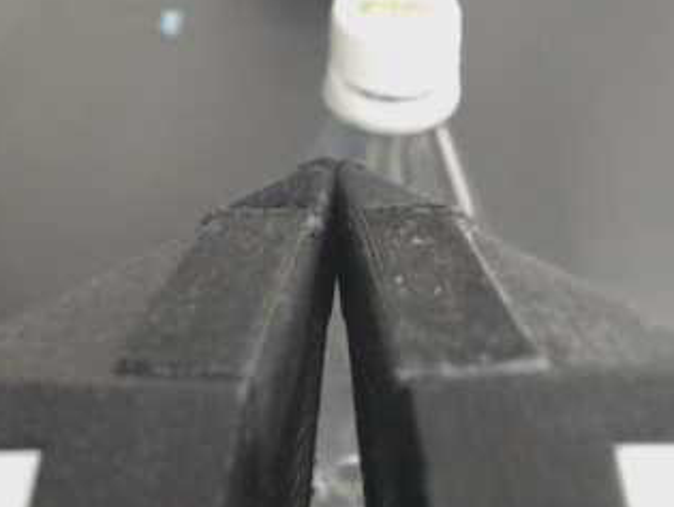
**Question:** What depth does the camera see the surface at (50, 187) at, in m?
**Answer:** Around 0.53 m.

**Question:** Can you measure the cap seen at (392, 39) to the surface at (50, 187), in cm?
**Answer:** Roughly 27 cm in a straight line.

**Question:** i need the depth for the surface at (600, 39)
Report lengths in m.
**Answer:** 0.62 m.

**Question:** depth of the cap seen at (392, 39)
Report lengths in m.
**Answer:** Depth: 0.30 m.

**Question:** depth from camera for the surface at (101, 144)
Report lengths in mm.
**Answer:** Looks like 554 mm.

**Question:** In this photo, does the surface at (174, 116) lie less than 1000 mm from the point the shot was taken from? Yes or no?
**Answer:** Yes

